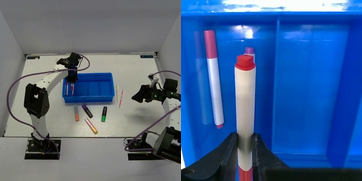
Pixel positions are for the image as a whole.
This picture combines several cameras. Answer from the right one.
> Does the hand's line of travel pass the white pen at (245,105) at a distance of 0.8 inches or less?
No.
> Tell me how far into the scene the white pen at (245,105) sits, measured from the camera. I need it in inches. Roughly is fine. Say it as you would aloud.
Five inches.
